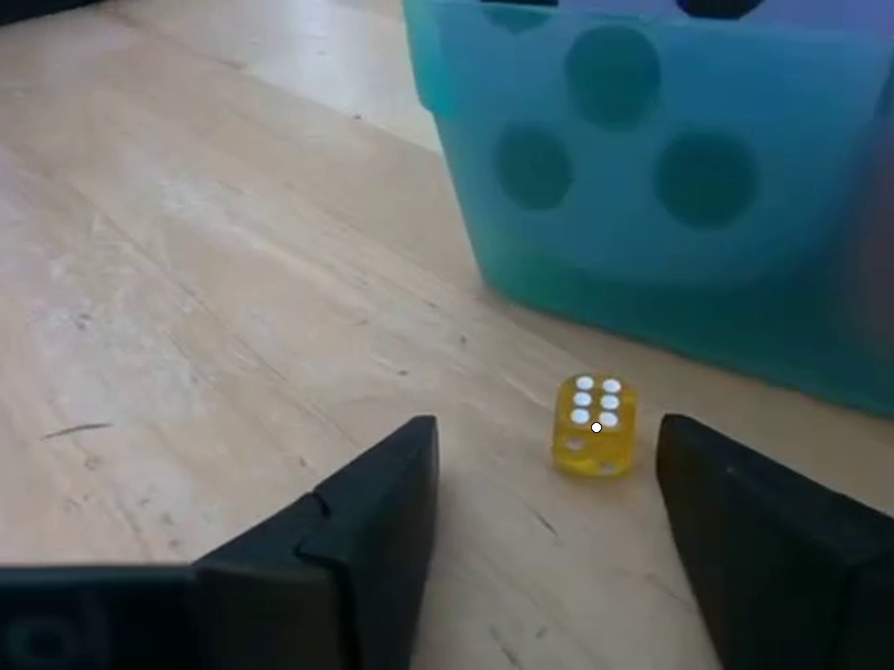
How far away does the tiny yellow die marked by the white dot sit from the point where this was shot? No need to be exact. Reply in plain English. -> It's about 10 centimetres away.
